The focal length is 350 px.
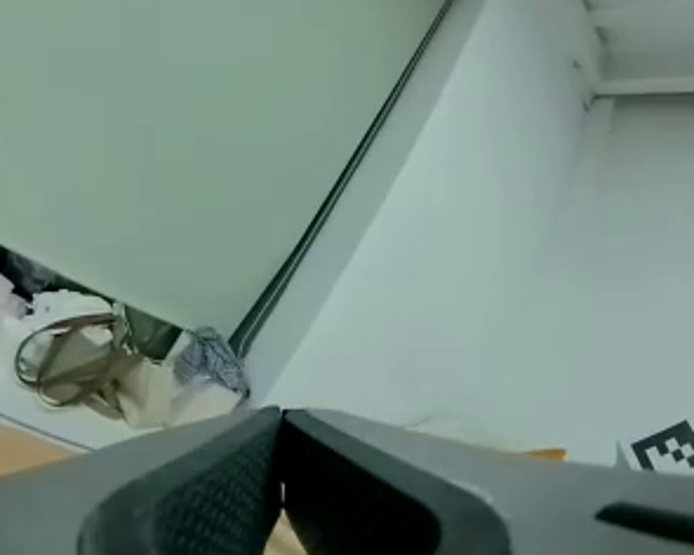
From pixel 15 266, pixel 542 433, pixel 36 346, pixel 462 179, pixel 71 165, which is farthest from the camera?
pixel 542 433

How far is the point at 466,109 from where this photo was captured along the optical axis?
119.7cm

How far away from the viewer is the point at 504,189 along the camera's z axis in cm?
143.0

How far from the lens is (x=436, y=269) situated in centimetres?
129.2

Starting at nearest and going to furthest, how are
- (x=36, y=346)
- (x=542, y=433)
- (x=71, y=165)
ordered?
(x=36, y=346)
(x=71, y=165)
(x=542, y=433)

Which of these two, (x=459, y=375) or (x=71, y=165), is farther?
(x=459, y=375)

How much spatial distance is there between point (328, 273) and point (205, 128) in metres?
0.582

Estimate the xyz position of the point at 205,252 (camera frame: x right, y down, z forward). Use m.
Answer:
(-0.443, -0.074, 1.060)

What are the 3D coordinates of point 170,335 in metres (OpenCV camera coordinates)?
(-0.596, 0.210, 1.118)

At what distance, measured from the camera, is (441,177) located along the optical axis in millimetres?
1196

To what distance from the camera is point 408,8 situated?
1.201 m

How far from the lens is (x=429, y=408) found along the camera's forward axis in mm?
1508

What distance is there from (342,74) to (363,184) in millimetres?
403

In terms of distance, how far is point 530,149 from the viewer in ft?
4.883

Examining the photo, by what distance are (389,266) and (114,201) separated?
86.4 cm

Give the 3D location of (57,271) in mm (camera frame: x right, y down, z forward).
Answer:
(-817, 0, 807)

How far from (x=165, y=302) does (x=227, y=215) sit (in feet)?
1.137

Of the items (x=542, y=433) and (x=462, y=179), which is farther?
(x=542, y=433)

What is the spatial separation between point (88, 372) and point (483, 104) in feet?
5.073

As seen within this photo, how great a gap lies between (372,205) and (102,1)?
39.44 inches

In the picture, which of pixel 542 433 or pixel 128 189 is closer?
pixel 128 189

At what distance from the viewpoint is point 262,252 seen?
3.864 ft

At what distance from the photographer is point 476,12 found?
1161 millimetres
